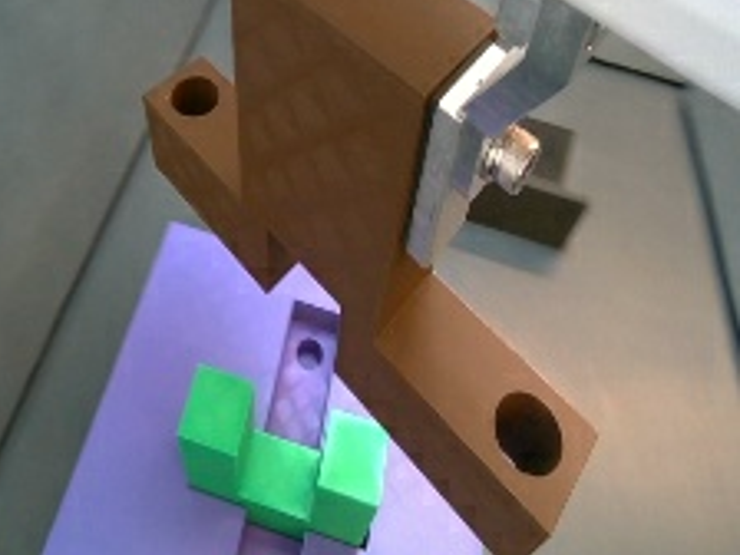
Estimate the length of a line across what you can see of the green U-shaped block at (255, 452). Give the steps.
Physical span ~ 9.9 cm
Opposite edges: (181, 428), (381, 495)
Apparent span = sqrt((381 - 181)**2 + (495 - 428)**2) = 211 px
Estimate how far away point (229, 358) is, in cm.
33.0
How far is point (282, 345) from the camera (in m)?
0.338
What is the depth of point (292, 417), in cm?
33.5
